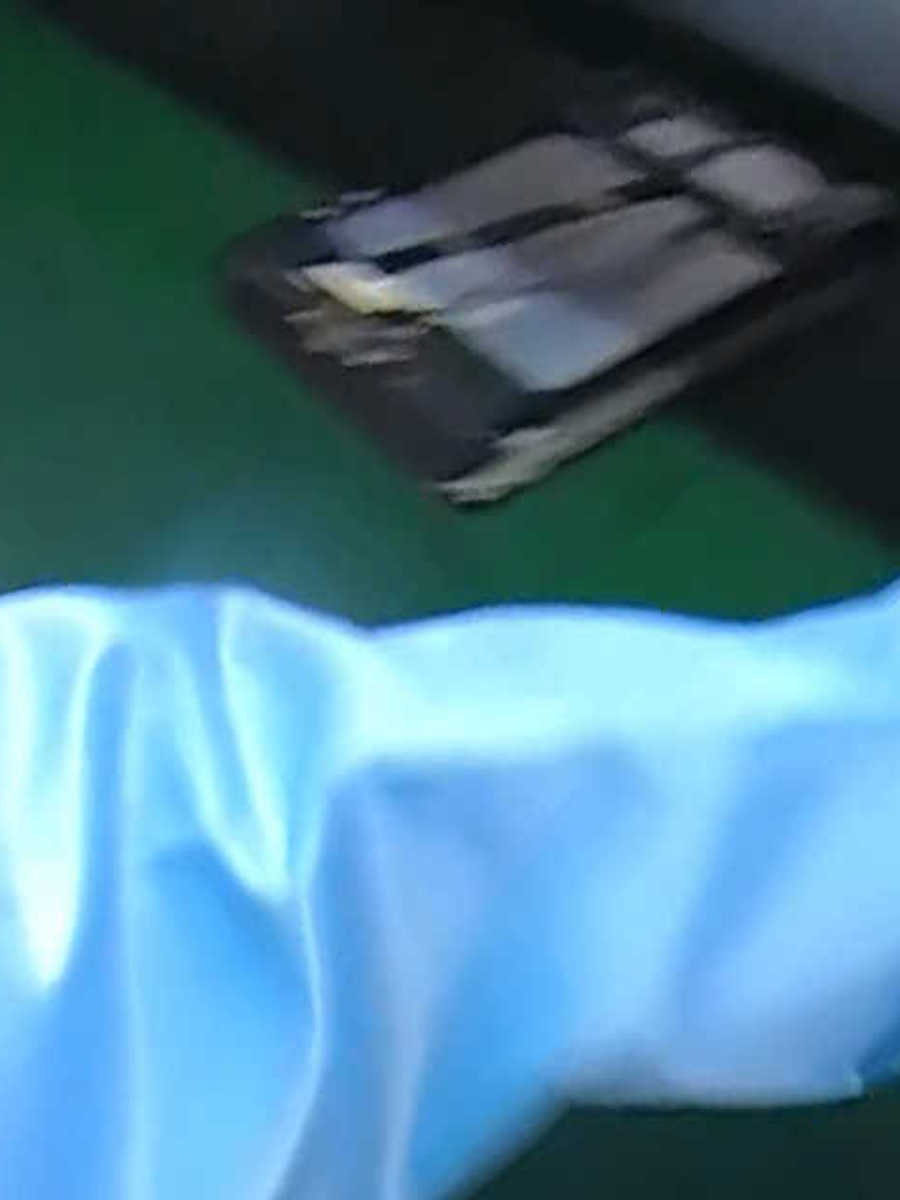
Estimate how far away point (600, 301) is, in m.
0.560
